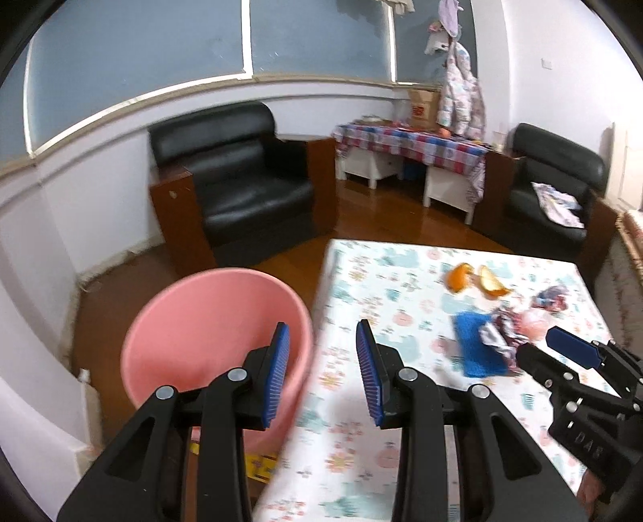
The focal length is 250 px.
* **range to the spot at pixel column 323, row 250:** 50.2in.
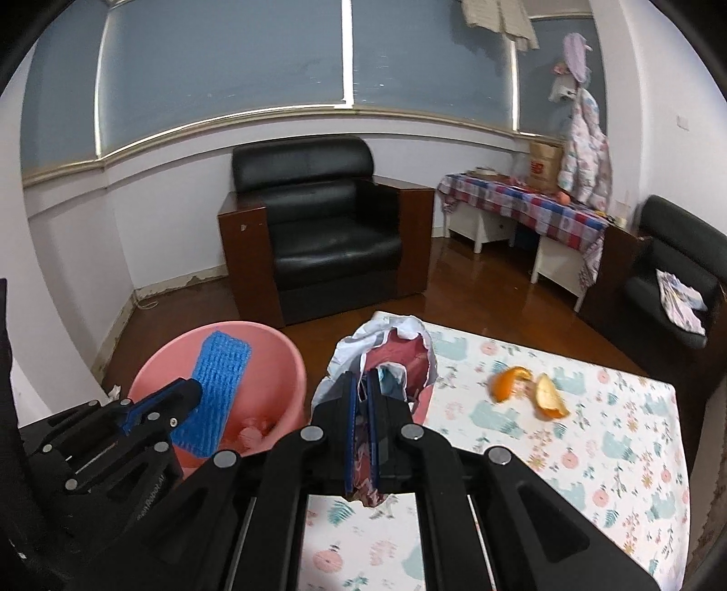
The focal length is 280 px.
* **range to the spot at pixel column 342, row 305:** 48.8in.
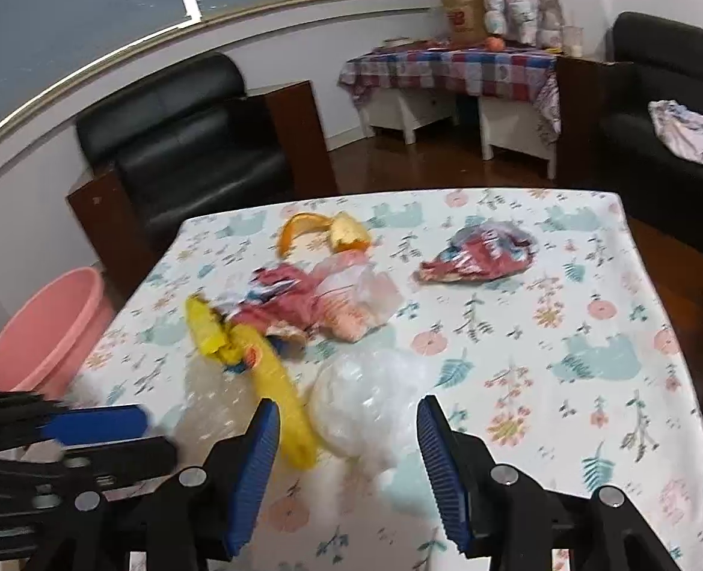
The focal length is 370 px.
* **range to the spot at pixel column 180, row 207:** 42.5in.
